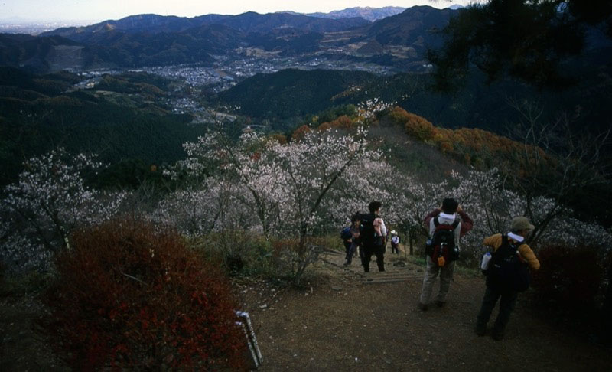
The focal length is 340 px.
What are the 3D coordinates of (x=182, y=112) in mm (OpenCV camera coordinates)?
(-25544, -15105, 71250)

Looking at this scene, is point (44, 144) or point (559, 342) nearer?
point (559, 342)

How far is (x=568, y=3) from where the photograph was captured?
3.90 metres

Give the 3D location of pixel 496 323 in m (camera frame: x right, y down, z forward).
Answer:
(2.39, 1.73, 4.34)

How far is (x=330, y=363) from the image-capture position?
13.1 ft

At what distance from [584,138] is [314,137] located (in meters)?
19.7

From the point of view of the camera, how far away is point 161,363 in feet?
9.38

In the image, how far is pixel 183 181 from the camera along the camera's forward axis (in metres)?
23.3

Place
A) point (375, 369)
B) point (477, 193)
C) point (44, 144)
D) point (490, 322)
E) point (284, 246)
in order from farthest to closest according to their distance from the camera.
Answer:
point (44, 144), point (477, 193), point (284, 246), point (490, 322), point (375, 369)

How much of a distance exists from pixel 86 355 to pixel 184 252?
1.12 meters

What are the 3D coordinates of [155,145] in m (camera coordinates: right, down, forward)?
(-21.67, -5.79, 49.69)

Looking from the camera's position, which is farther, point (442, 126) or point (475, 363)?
point (442, 126)

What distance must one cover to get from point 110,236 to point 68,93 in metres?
91.6

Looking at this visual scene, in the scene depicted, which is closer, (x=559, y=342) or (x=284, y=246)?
(x=559, y=342)

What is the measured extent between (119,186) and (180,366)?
25.6 meters

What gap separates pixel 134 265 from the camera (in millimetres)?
3145

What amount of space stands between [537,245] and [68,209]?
18720mm

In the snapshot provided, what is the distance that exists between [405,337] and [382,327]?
36 centimetres

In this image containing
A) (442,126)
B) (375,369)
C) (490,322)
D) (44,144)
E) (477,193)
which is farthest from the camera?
(442,126)

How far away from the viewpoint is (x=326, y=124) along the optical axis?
142 feet

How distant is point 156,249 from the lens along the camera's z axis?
3.26 meters

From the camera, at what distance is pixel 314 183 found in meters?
14.6

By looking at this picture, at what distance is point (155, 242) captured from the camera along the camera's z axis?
3355 mm
